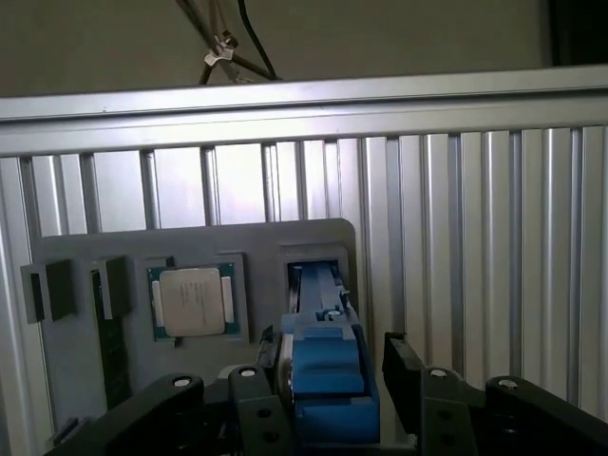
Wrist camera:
- Would you say pixel (312, 335) sits under 10 inches away from the camera? Answer yes or no.
- yes
- As seen in the photo, which lies farther from the camera: the square processor chip at (194, 301) or pixel (551, 32)?
- pixel (551, 32)
- please estimate depth for pixel (411, 164)
Measure in inches. No need to be exact.
- about 10 inches
- Which is the more faraway one, pixel (323, 402) or the holder tray at (189, 246)?
- the holder tray at (189, 246)
- I'd like the distance from the camera to pixel (18, 260). Measure in inches. No need to be exact.
- about 10 inches
- From the camera's point of view, is pixel (525, 16) more than 98 inches away? Answer yes or no.
- no
